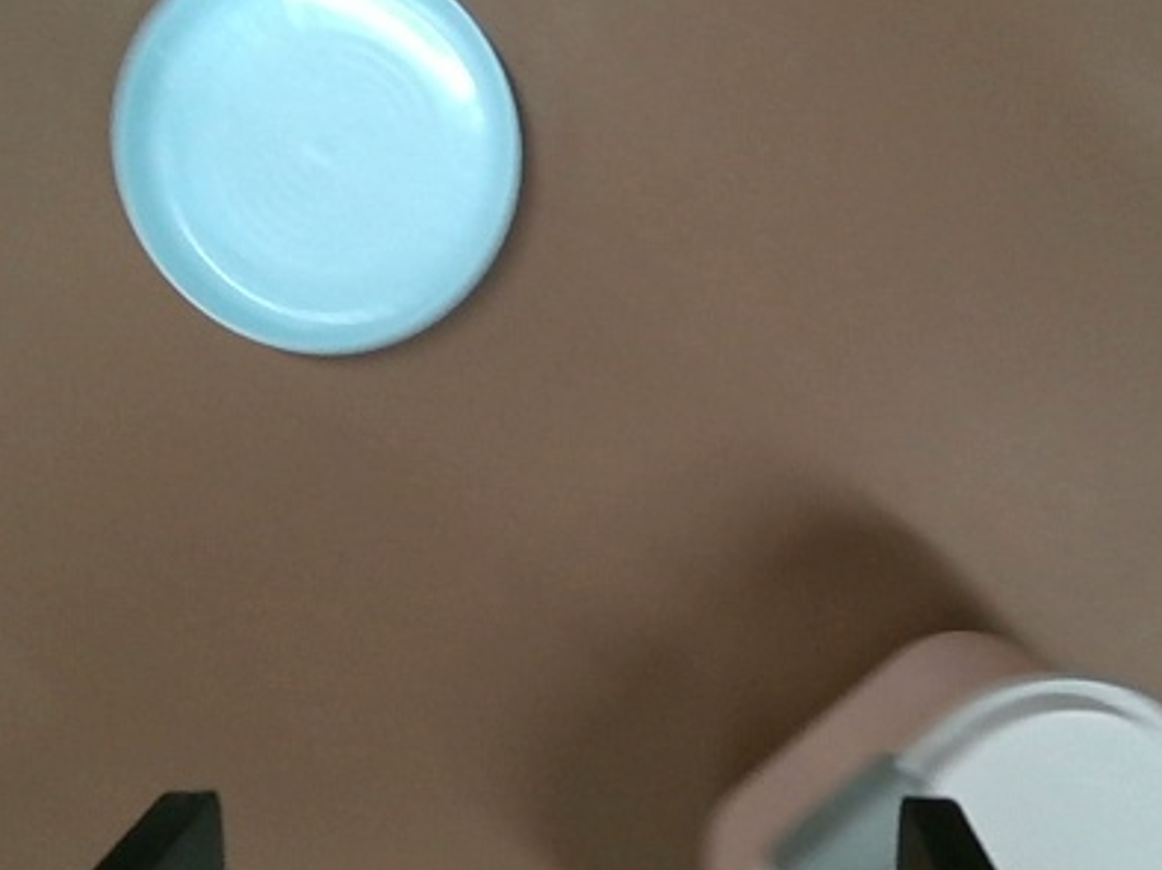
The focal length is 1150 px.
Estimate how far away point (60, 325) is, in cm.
55.0
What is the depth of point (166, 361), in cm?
55.4
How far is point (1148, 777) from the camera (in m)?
0.43
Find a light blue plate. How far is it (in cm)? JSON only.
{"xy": [317, 151], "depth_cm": 53.5}
